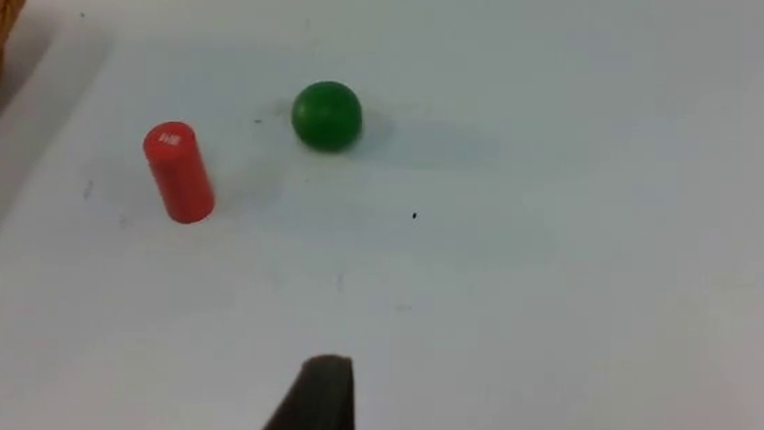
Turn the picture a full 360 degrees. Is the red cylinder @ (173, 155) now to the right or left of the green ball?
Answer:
left
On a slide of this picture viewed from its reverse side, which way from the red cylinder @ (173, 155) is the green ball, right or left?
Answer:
left
